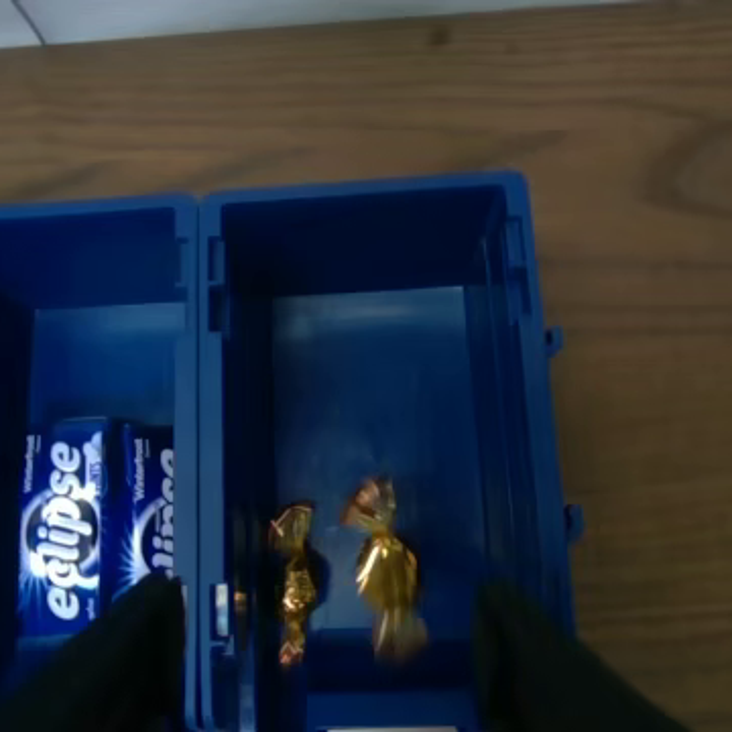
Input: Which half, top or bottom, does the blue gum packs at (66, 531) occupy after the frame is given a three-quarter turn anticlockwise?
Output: top
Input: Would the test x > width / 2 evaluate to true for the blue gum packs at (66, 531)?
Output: no
